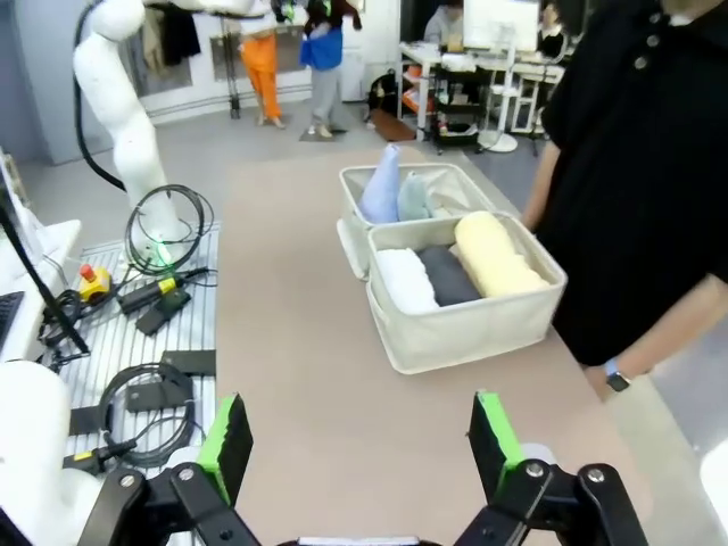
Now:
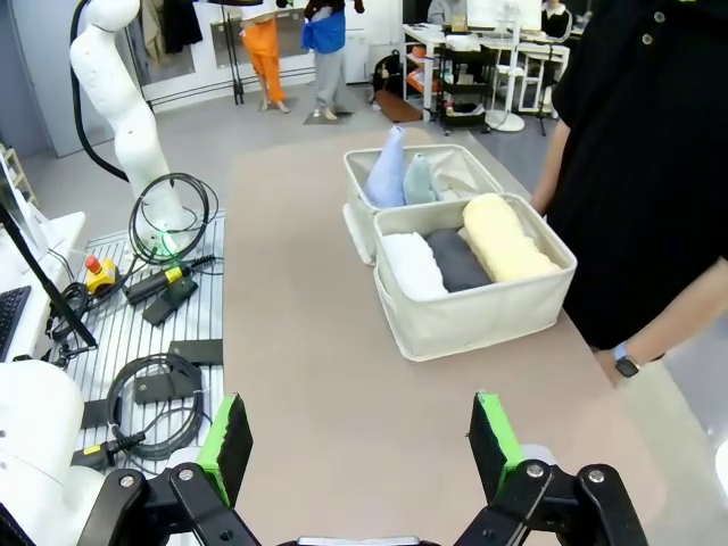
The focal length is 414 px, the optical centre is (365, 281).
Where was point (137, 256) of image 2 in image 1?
[131, 266]
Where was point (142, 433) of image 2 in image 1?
[134, 441]
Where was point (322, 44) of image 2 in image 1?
[319, 61]
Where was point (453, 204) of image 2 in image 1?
[445, 221]
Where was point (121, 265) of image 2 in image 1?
[115, 274]
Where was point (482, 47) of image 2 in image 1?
[477, 67]
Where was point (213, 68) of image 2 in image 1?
[210, 82]
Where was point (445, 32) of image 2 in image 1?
[441, 52]
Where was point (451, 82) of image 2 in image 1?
[445, 102]
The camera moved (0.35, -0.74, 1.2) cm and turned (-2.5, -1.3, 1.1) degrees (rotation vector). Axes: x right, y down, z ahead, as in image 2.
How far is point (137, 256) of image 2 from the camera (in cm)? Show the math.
Same point in image 1: (131, 266)
Lens distortion: too large to triangulate
Depth ≈ 96.8 cm
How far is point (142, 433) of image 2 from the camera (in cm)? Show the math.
Same point in image 1: (134, 441)
Lens distortion: too large to triangulate
Depth ≈ 66.1 cm
